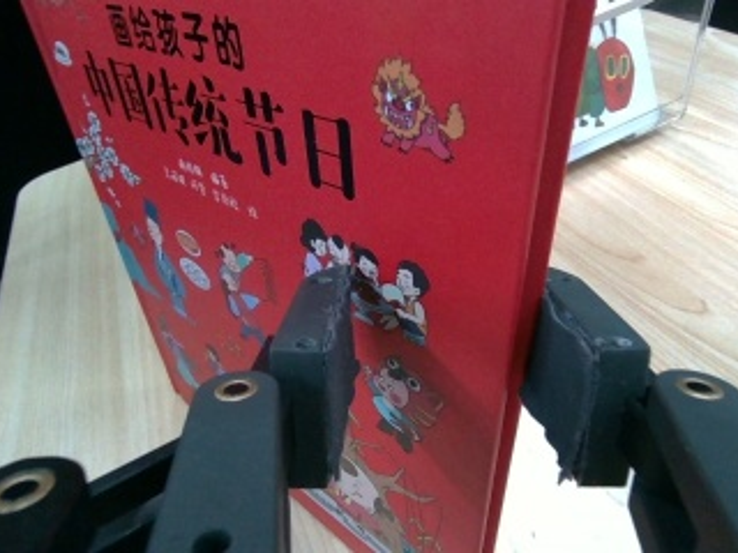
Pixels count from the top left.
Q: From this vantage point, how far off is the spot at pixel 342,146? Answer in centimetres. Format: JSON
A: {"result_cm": 8.4}
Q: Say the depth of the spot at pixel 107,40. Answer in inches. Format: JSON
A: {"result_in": 5.0}
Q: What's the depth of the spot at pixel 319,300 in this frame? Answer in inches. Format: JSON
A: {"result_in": 3.3}
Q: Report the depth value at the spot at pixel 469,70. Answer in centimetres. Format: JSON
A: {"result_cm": 6.3}
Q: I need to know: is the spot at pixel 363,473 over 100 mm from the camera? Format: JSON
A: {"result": true}
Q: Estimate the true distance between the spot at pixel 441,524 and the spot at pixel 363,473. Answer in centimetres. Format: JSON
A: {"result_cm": 3.4}
